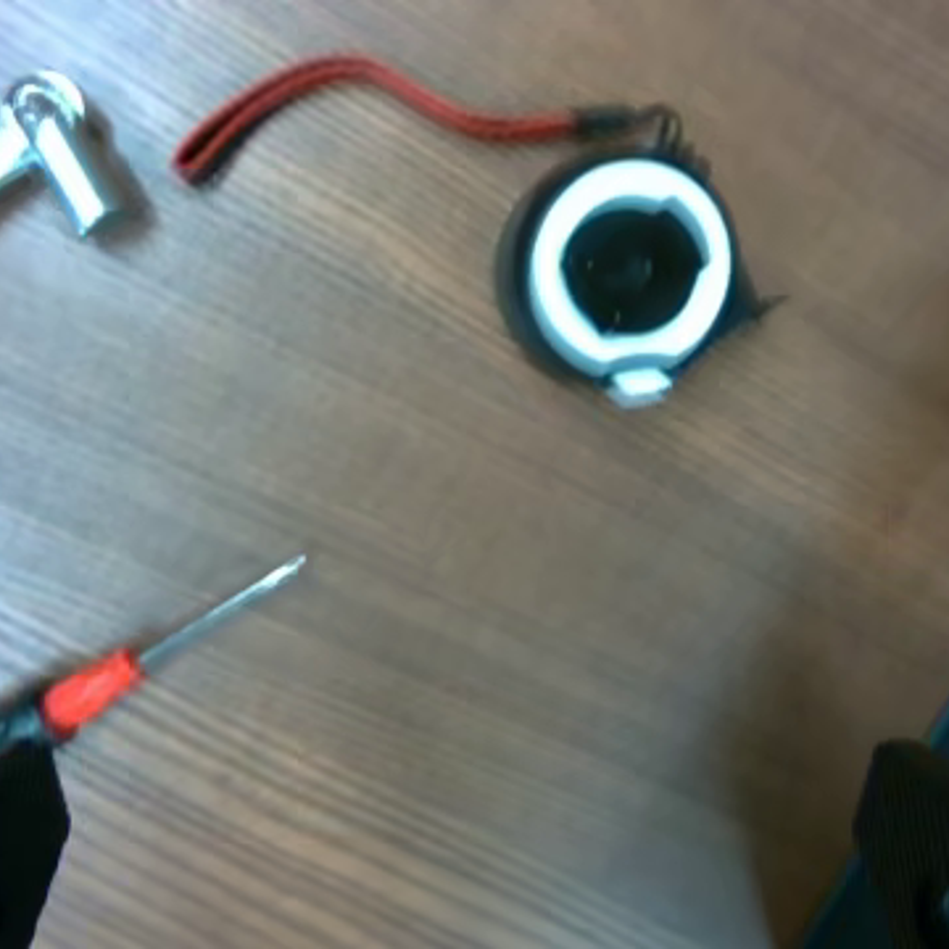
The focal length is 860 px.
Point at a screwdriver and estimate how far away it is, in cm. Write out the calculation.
Location: (59, 707)
Opposite edges: (33, 688), (61, 745)
Size in pixels = √((61 − 33)² + (745 − 688)²) = 64 px
True size ≈ 1.6 cm
Depth = focal length × true size ÷ size in pixels = 860 × 1.6 ÷ 64 = 21.5 cm
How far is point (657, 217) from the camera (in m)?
0.188
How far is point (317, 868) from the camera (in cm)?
23.9
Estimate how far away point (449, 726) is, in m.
0.237
